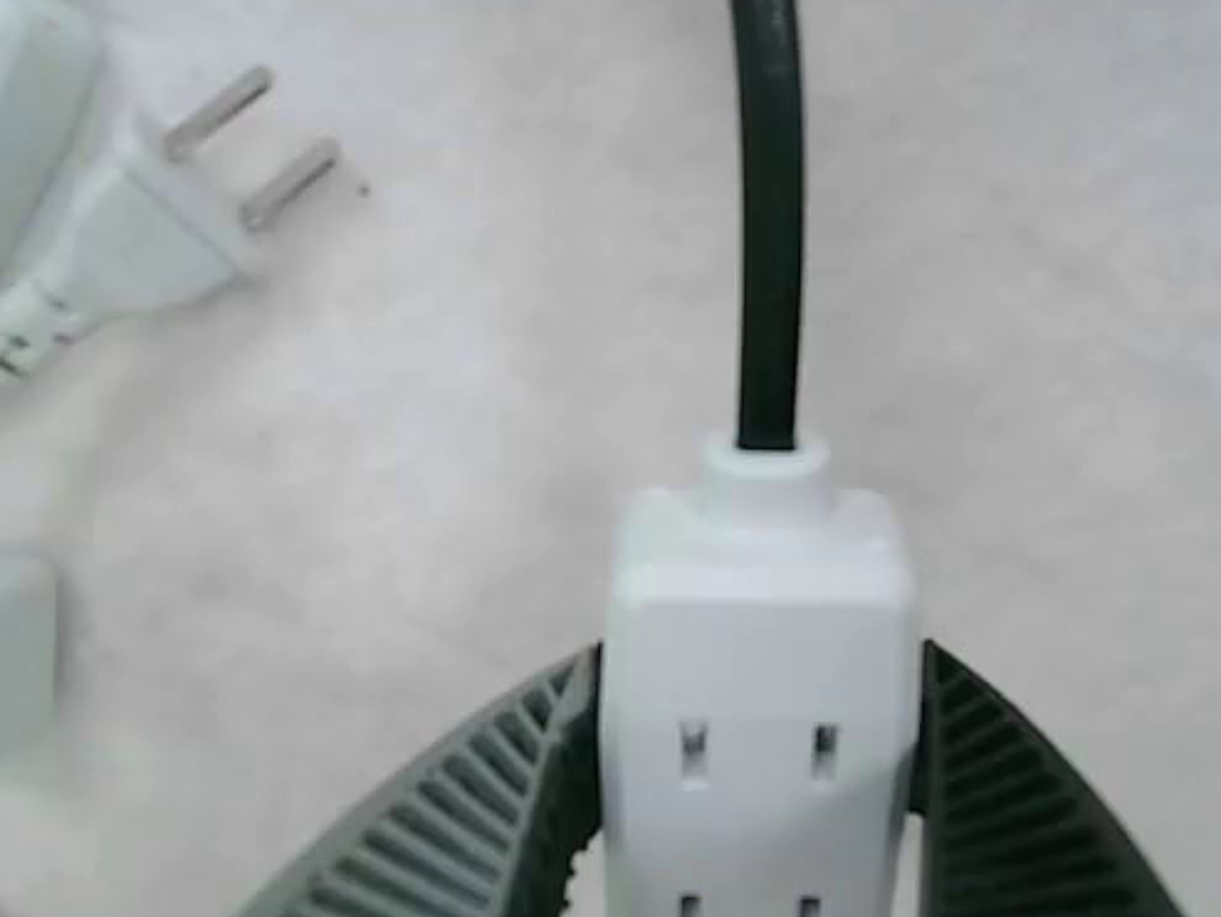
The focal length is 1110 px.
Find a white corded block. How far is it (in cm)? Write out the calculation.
Position in the image: (760, 643)
Edge pixels: (601, 703), (915, 703)
Size in the image = 915 − 601 = 314 px
True size ≈ 3.1 cm
Distance from the camera = focal length × true size / size in the image = 1110 × 3.1 / 314 = 11.0 cm
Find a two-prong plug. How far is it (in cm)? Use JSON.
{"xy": [156, 238], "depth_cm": 14.0}
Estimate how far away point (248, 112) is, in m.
0.152
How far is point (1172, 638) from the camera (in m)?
0.155
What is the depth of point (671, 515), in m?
0.112
